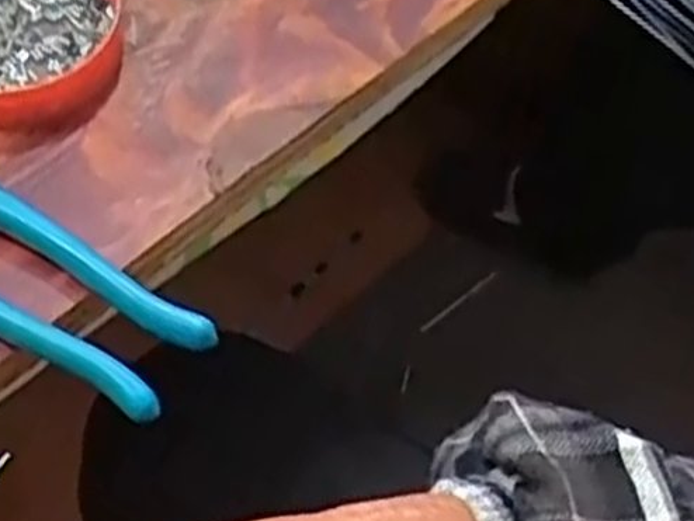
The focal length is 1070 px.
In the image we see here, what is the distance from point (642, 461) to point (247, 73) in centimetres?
20.8

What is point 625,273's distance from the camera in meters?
1.186

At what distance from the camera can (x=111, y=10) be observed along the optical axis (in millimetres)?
401

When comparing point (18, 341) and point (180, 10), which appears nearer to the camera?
point (18, 341)

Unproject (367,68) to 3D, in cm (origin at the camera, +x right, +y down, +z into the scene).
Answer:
(0.7, -7.0, 40.0)

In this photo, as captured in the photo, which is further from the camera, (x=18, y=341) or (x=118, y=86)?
(x=118, y=86)

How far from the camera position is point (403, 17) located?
419 millimetres

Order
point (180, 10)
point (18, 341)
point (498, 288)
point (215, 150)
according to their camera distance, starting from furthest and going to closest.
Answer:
point (498, 288) > point (180, 10) > point (215, 150) > point (18, 341)

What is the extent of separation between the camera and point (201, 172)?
0.367 m

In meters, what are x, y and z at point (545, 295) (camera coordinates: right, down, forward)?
(0.229, 0.041, 1.251)

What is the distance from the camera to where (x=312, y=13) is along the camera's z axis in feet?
1.373

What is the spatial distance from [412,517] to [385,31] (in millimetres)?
217

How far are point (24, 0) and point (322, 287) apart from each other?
3.272 feet

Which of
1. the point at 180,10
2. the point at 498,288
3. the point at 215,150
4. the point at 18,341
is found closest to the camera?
the point at 18,341

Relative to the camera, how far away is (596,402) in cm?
130.3

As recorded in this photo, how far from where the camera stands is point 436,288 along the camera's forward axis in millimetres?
1317

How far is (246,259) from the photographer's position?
136.0 cm

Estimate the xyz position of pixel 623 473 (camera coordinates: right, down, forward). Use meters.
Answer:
(0.068, 0.053, 0.265)

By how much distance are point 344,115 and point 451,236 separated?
2.899ft

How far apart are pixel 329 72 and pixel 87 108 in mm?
89

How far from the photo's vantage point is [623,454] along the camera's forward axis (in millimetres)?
270

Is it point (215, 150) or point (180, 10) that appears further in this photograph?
point (180, 10)

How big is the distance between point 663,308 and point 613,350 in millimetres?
87
